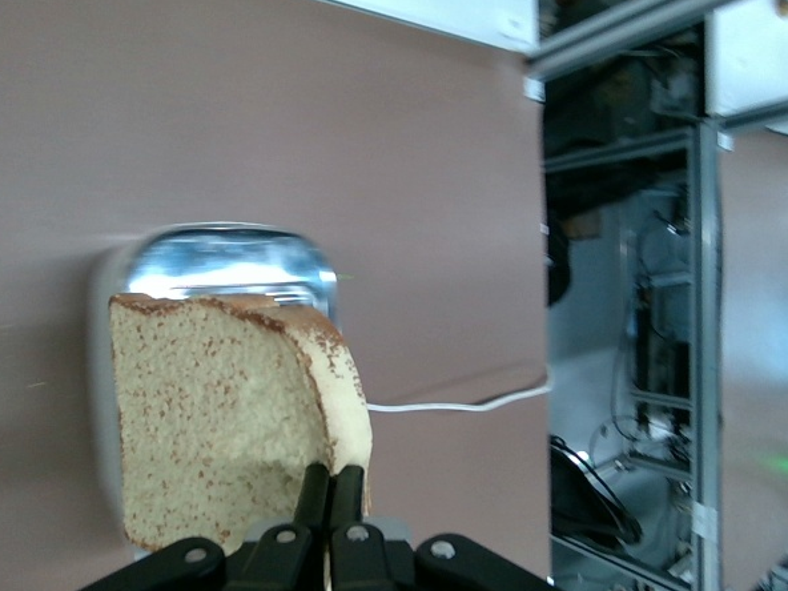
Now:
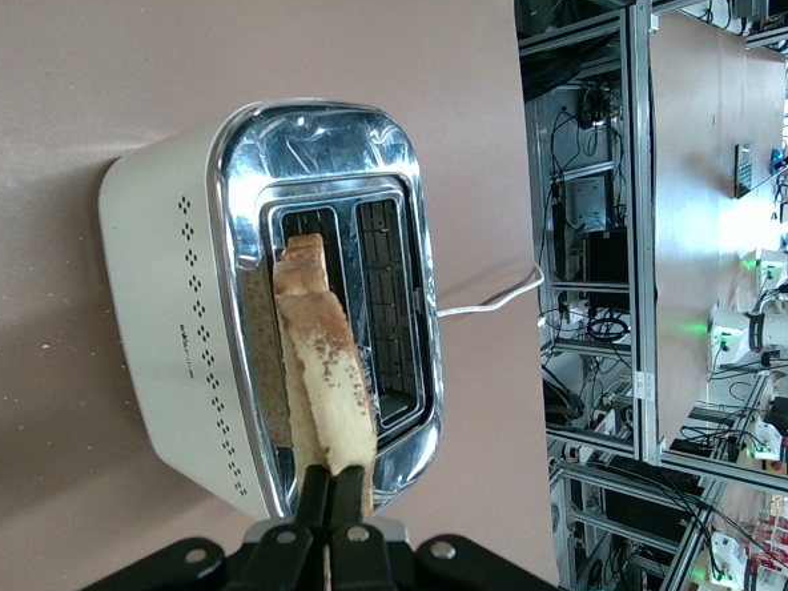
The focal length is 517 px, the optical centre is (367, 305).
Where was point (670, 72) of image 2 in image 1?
[748, 189]
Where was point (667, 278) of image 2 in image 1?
[739, 404]
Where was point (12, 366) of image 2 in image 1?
[9, 396]
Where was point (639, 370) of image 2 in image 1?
[700, 503]
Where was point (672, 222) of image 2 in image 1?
[748, 344]
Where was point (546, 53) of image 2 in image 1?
[615, 164]
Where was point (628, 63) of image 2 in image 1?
[697, 178]
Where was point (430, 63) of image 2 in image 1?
[437, 178]
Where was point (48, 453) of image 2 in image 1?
[23, 470]
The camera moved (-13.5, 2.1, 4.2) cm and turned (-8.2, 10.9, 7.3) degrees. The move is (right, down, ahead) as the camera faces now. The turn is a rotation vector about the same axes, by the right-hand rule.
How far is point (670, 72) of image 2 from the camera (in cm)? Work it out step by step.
Same point in image 1: (748, 189)
Lens distortion: small
Corrected for the turn = (748, 189) rotated by (8.2, -10.9, -7.3) degrees = (607, 86)
Disparity in x = 607 - 670 = -63 px
Pixels from centre = 607 - 367 = 240 px
Depth = (focal length × move right - pixels from centre × move ahead) / disparity = (517 × (-13.5) - 240 × 4.2) / (-63) = (-6979.5 - 1008) / (-63) = -7987.5 / (-63) = 126.8 cm
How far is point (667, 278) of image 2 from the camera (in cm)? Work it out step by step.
Same point in image 1: (739, 404)
Lens distortion: small
Corrected for the turn = (739, 404) rotated by (8.2, -10.9, -7.3) degrees = (607, 286)
Disparity in x = 607 - 667 = -60 px
Pixels from centre = 607 - 367 = 240 px
Depth = (focal length × move right - pixels from centre × move ahead) / disparity = (517 × (-13.5) - 240 × 4.2) / (-60) = (-6979.5 - 1008) / (-60) = -7987.5 / (-60) = 133.1 cm
